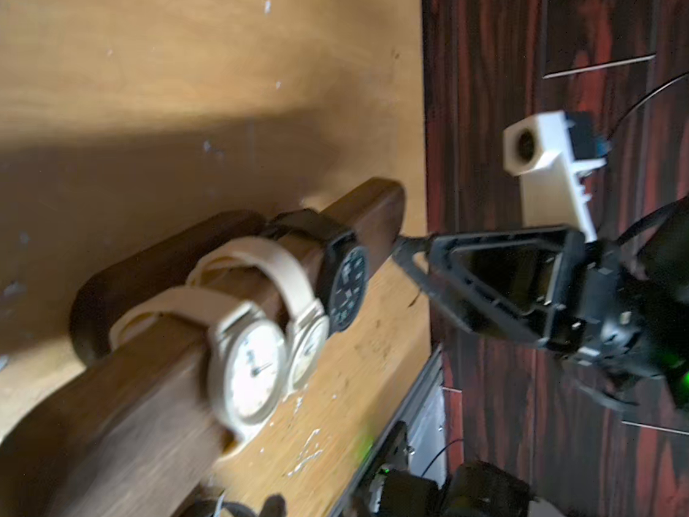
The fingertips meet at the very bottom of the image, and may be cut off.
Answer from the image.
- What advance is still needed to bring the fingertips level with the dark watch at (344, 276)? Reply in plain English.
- The fingertips would draw even with the dark watch at (344, 276) after a forward move of 103 mm.
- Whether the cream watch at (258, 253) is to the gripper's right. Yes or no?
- No.
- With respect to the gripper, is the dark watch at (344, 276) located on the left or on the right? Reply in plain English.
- Measured against the claw, the dark watch at (344, 276) lies right.
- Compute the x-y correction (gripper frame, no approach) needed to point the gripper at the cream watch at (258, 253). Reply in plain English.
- The alignment correction needed for the cream watch at (258, 253) in the gripper's frame is 18 mm left and 26 mm up.
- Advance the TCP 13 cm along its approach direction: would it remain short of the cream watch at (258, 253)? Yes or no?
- No.
